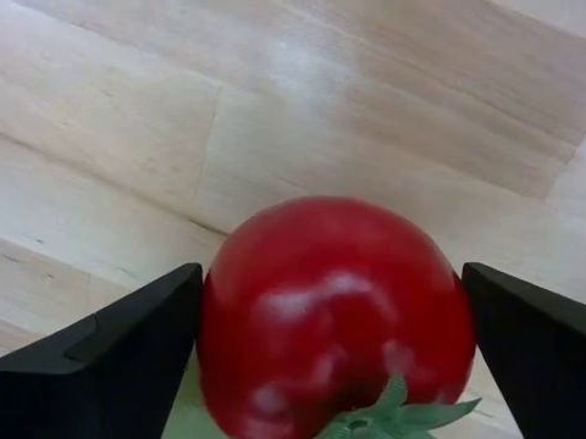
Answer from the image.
(1) Depth check: which is nearer the camera, the point at (513, 255) or the red pepper at (336, 318)?
Solution: the red pepper at (336, 318)
(2) Find the distance between the point at (137, 135) and the camera. Use centimeters.
Solution: 13.4 cm
(3) Work out how far the point at (322, 48) is from the camera's viewpoint. Use centimeters.
Solution: 11.1 cm
